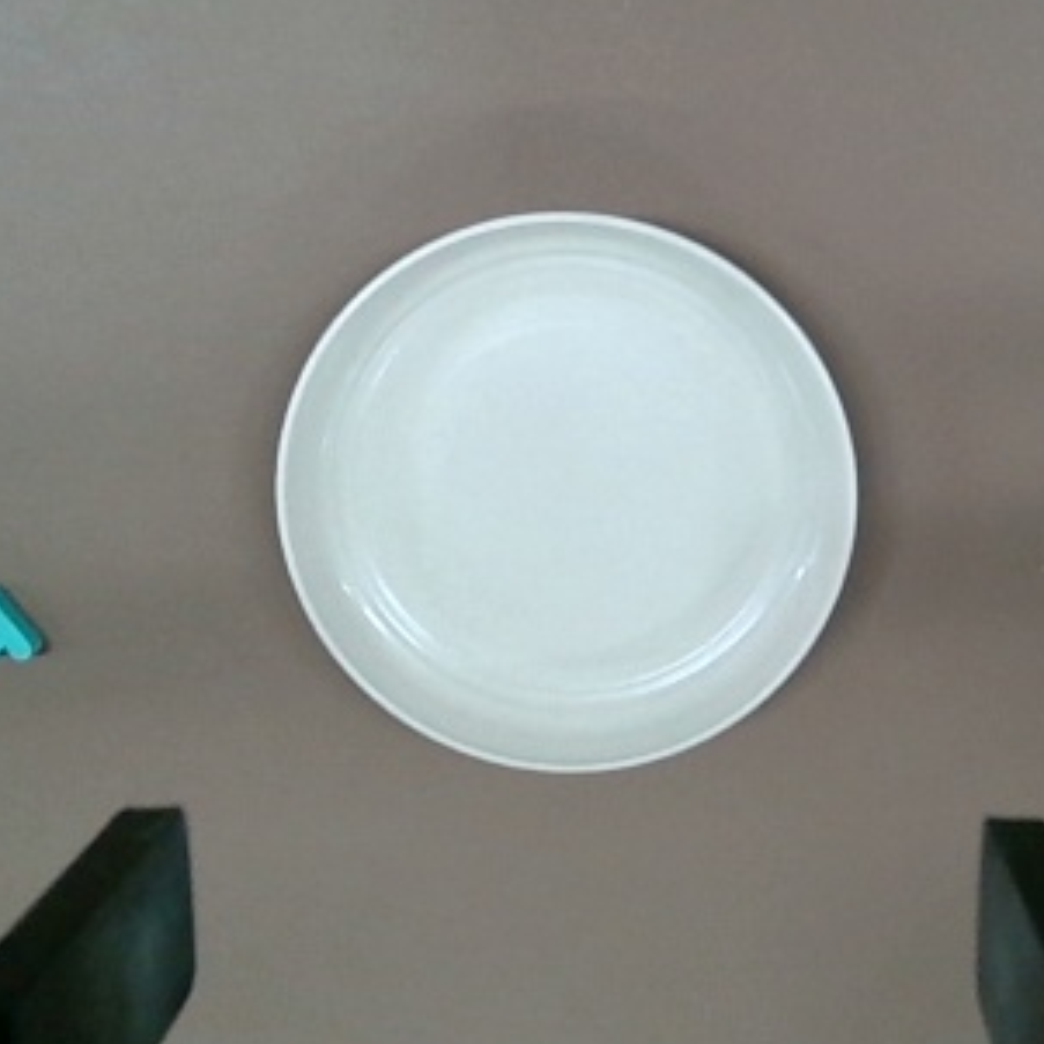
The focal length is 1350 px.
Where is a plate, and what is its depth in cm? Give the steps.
Pixel: (563, 466)
Edge pixels: (279, 490), (854, 490)
Size in pixels = 854 − 279 = 575 px
Actual size ≈ 19.8 cm
Depth = focal length × actual size ÷ size in pixels = 1350 × 19.8 ÷ 575 = 46.5 cm
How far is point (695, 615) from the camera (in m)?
0.49
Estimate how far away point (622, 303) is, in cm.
46.9
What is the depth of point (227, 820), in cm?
51.0
